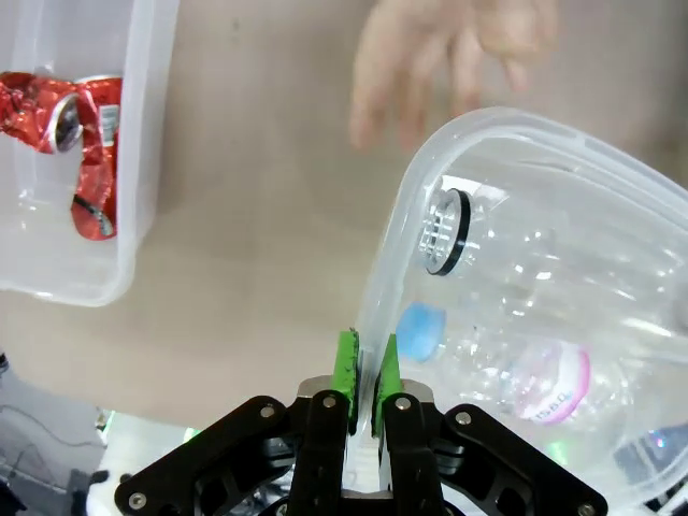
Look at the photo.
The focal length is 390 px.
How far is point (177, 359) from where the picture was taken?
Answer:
37.2 cm
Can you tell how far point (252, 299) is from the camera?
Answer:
34.2 cm
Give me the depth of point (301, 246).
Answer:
32.1 cm
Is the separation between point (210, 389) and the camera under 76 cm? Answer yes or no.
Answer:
yes
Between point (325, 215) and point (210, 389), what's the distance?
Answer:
23.3 cm
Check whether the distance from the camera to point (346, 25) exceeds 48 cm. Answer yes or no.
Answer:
no
